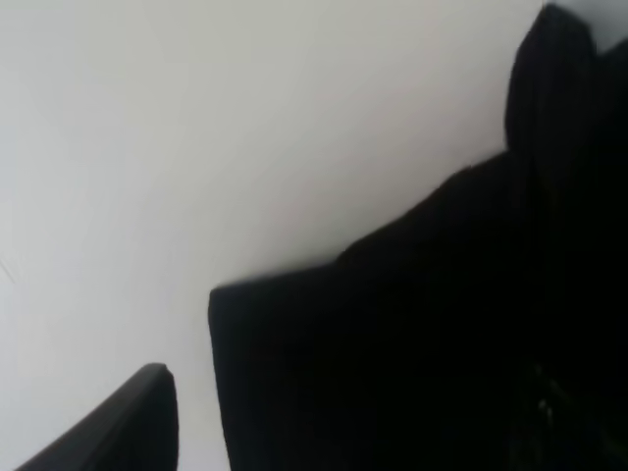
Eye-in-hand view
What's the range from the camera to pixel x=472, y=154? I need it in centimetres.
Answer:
14.2
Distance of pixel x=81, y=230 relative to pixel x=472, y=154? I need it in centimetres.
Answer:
9.6
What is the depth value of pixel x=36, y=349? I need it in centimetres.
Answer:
15.2
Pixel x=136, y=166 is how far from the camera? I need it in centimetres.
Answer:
14.2
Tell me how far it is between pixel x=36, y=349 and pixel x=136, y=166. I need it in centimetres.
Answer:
5.4
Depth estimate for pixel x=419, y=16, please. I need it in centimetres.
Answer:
13.5
